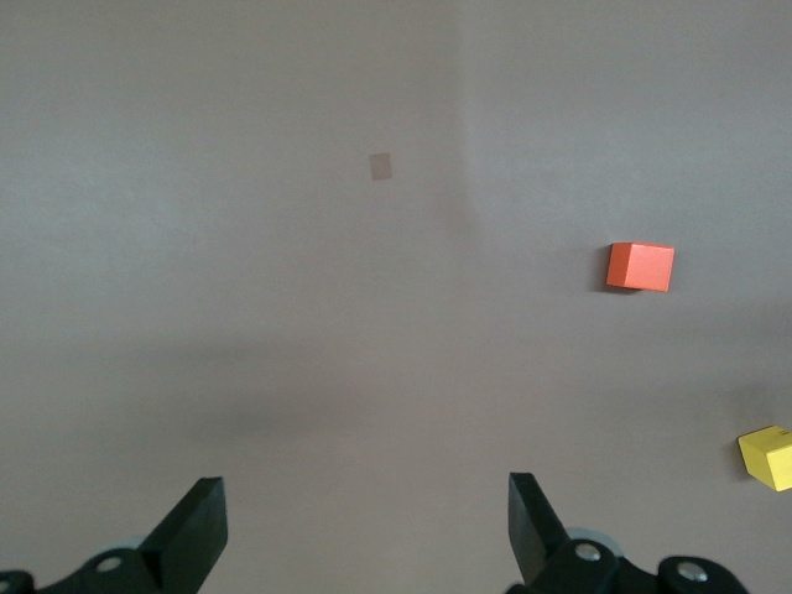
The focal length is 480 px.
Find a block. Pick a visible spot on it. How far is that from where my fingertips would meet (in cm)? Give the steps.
Where the fingertips would meet: pixel (370, 484), depth ≈ 16.4 cm
Block: pixel (765, 448), depth ≈ 54.1 cm
Forward = object depth - fingertip depth = 54.1 - 16.4 = 37.7 cm
Right of the fingertips ≈ 42.6 cm
Down from the fingertips ≈ 10.4 cm
Straight-line distance = sqrt(forward^2 + right^2 + down^2) = sqrt(37.7^2 + 42.6^2 + 10.4^2) = 57.8 cm
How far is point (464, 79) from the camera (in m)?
0.538
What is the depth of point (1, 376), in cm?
57.4
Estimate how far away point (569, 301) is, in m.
0.564
